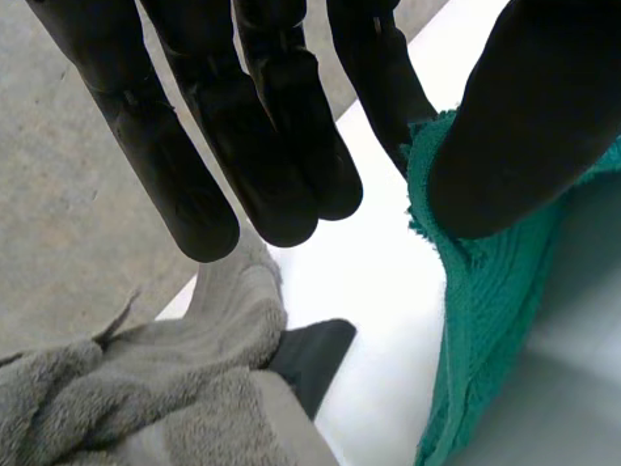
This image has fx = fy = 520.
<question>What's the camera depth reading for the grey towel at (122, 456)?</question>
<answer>248 millimetres, roughly.</answer>
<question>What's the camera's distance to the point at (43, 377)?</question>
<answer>The depth is 252 millimetres.</answer>
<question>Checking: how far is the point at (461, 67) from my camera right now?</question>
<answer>Estimated at 486 millimetres.</answer>
